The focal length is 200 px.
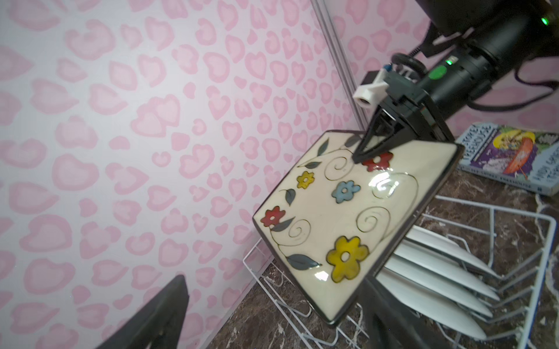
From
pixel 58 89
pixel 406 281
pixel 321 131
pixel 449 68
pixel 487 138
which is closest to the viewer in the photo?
pixel 449 68

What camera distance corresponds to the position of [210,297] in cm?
57.1

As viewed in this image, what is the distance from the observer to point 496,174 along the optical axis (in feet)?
1.385

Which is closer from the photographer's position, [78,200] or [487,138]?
[78,200]

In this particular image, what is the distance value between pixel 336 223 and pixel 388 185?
0.068 metres

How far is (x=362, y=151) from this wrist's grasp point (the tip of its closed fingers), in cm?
22.7

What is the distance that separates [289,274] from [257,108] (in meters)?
0.479

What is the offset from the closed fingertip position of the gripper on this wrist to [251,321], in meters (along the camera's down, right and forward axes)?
(0.314, -0.053, 0.425)

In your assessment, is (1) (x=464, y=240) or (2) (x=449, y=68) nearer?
(2) (x=449, y=68)

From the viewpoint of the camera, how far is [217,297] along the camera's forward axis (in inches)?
22.93

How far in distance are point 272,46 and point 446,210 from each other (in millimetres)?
614

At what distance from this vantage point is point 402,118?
0.751ft

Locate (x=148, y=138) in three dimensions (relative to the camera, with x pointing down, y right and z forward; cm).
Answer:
(-7.9, -29.2, 46.4)

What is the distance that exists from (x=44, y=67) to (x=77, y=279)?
0.402m

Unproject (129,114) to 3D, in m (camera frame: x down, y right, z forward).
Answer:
(-0.127, -0.320, 0.442)

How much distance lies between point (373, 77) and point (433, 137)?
0.125m

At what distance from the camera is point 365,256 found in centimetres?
18.2

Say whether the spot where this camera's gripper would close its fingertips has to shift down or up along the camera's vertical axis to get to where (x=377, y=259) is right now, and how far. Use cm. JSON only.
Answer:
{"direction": "down", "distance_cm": 1.9}

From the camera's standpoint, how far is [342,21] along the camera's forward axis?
2.136ft

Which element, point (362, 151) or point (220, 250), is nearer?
point (362, 151)

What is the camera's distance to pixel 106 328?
450 mm

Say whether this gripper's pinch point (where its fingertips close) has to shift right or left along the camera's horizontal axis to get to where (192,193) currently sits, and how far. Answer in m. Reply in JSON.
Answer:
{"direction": "left", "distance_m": 0.213}

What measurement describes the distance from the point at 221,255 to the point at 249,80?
1.601 feet

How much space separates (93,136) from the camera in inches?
16.29

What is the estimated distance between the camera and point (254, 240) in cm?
62.9

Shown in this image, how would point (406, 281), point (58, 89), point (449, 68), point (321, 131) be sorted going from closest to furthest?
point (449, 68), point (406, 281), point (58, 89), point (321, 131)

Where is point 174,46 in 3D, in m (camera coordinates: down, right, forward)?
(-0.290, -0.236, 0.476)
